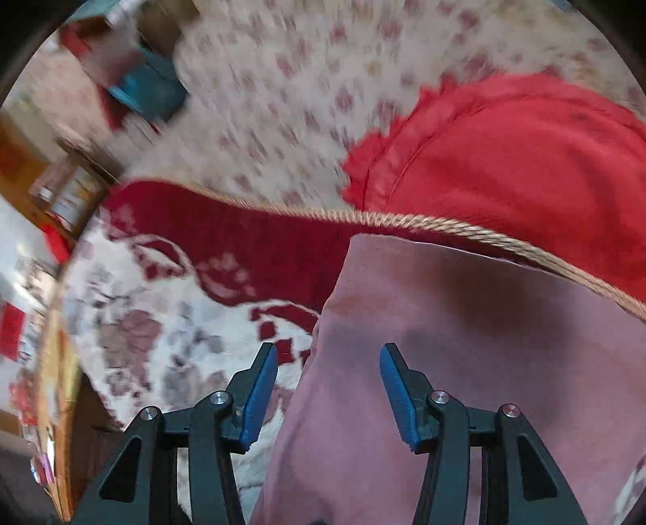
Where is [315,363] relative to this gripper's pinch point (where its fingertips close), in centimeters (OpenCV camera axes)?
(-0.7, 1.5, 3.2)

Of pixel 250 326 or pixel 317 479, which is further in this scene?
pixel 250 326

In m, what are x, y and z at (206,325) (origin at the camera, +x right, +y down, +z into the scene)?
(-0.156, 0.052, 0.300)

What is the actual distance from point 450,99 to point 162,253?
413 millimetres

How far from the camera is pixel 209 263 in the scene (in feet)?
1.067

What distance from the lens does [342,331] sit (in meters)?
0.154

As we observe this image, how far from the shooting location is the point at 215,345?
0.925 ft

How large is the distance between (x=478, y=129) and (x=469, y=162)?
0.083 ft

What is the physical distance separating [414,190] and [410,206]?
0.013 m

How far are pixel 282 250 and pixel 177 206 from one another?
0.772 feet

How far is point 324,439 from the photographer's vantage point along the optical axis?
144 mm

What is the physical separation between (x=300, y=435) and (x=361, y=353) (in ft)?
0.233

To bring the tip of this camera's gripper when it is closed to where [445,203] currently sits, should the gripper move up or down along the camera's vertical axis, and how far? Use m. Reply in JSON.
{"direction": "up", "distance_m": 0.088}

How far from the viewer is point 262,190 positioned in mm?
369

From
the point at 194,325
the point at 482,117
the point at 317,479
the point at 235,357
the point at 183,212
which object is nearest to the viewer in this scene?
the point at 482,117

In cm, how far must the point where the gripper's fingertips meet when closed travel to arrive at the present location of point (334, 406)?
4.9

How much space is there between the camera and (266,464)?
0.193 m

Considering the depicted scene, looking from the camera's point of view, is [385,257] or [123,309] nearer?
[385,257]

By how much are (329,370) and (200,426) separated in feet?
0.359

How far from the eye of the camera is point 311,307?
0.249m

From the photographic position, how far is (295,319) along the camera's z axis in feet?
0.837

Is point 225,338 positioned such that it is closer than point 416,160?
No

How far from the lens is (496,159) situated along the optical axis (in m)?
0.103

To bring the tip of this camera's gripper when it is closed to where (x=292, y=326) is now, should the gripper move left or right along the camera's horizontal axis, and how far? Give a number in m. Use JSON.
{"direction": "left", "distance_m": 0.034}

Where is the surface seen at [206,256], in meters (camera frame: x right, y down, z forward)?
(-0.170, -0.043, 0.328)

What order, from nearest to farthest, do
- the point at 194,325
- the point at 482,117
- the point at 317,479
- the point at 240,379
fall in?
1. the point at 240,379
2. the point at 482,117
3. the point at 317,479
4. the point at 194,325

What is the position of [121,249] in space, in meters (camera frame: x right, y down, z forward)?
(-0.360, -0.065, 0.329)
